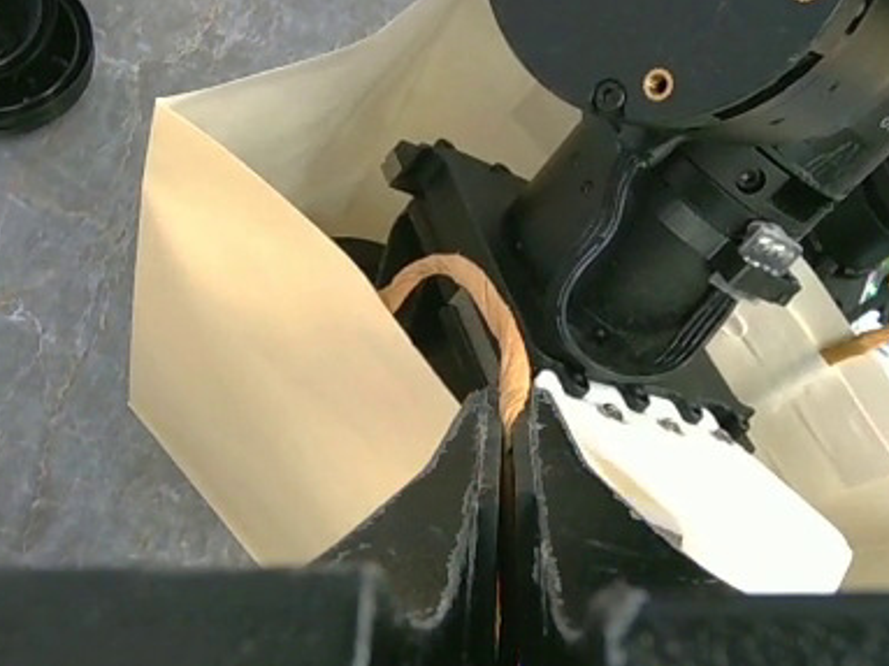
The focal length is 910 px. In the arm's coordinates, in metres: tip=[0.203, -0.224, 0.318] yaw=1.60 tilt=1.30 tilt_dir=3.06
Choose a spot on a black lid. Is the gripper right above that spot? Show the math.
Black lid: at (33, 96)
Going straight down, the gripper lands at: (271, 583)
Gap right in the image ≈ -0.134 m
Gap up in the image ≈ 0.208 m
Image right, in the arm's axes = (cos(yaw), sin(yaw)) = (cos(1.60), sin(1.60)) = (-0.029, 1.000)
Image up, in the arm's axes = (-sin(yaw), cos(yaw)) = (-1.000, -0.029)
Move = gap right × image right + gap up × image up = -0.134 × (-0.029, 1.000) + 0.208 × (-1.000, -0.029) = (-0.204, -0.140) m
Target = tip + move = (0.203, -0.224) + (-0.204, -0.140) = (-0.001, -0.364) m
Length of the move = √((-0.204)² + (-0.140)²) = 0.247 m
Lined up (within 0.02 m)? 0.247 ≥ 0.02, so no
